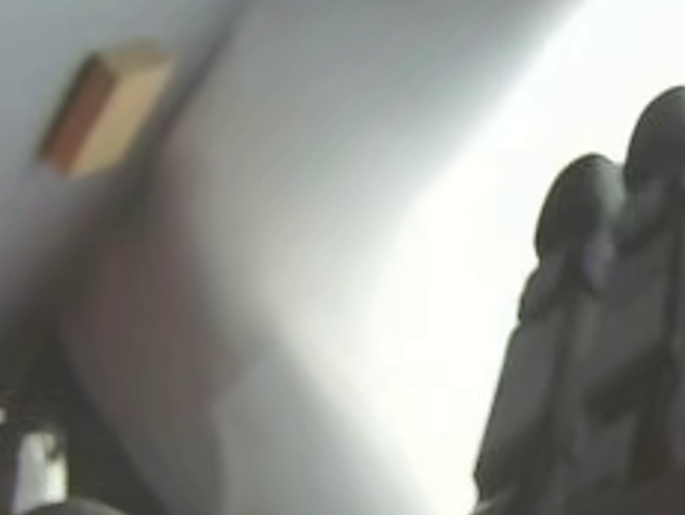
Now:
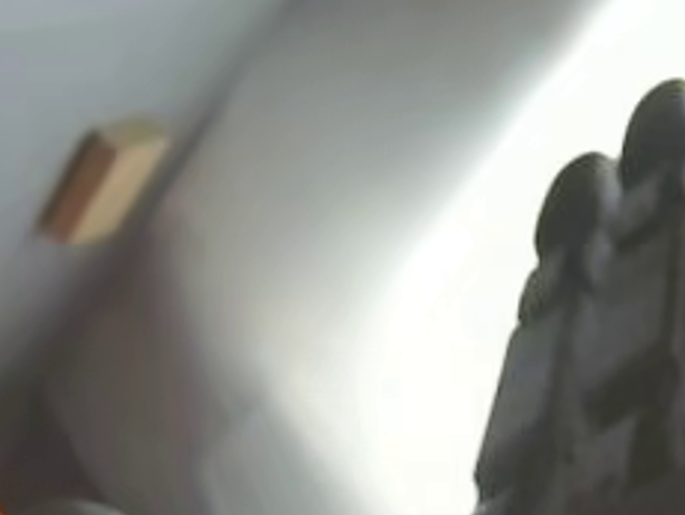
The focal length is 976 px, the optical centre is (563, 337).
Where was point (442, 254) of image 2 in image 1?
[459, 196]
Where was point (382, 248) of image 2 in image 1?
[397, 188]
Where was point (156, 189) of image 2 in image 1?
[163, 119]
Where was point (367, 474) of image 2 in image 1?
[378, 423]
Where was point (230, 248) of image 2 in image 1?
[241, 184]
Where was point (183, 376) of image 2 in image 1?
[192, 316]
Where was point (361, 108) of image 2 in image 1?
[378, 38]
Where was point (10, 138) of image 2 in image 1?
[2, 56]
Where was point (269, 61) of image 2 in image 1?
out of view
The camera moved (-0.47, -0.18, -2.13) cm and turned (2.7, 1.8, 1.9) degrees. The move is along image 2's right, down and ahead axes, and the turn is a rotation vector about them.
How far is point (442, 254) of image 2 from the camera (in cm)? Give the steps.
Match in image 1: (459, 196)
Lens distortion: small
Corrected for the turn = (459, 196) rotated by (-2.7, -1.8, -1.9) degrees = (425, 246)
Parallax in x = 425 - 442 = -17 px
Pixels from centre = 425 - 563 = -138 px
Depth = (focal length * move right - pixels from centre * move ahead) / parallax = (976 * (-0.47) - (-138) * (-2.13)) / (-17) = (-458.72 - 293.94) / (-17) = -752.66 / (-17) = 44.3 cm
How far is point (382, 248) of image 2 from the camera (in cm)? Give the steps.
Match in image 1: (397, 188)
Lens distortion: small
Corrected for the turn = (397, 188) rotated by (-2.7, -1.8, -1.9) degrees = (362, 240)
Parallax in x = 362 - 382 = -20 px
Pixels from centre = 362 - 563 = -201 px
Depth = (focal length * move right - pixels from centre * move ahead) / parallax = (976 * (-0.47) - (-201) * (-2.13)) / (-20) = (-458.72 - 428.13) / (-20) = -886.85 / (-20) = 44.3 cm
